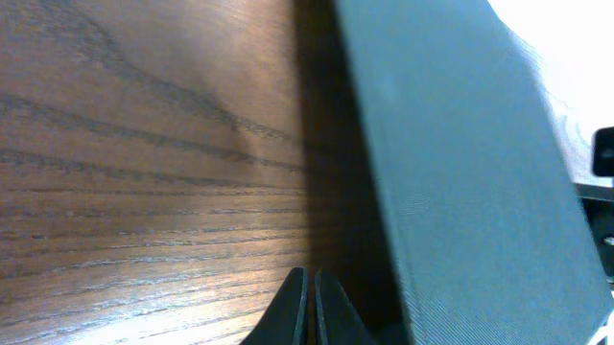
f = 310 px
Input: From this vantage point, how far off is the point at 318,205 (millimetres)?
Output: 158 millimetres.
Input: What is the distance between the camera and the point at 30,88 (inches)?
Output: 3.6 inches.
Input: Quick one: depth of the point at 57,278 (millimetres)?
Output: 94 millimetres.
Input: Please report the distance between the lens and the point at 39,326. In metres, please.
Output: 0.092 metres.
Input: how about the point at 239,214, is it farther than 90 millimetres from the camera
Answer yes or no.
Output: Yes.
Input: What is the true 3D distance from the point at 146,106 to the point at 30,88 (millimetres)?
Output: 31 millimetres.
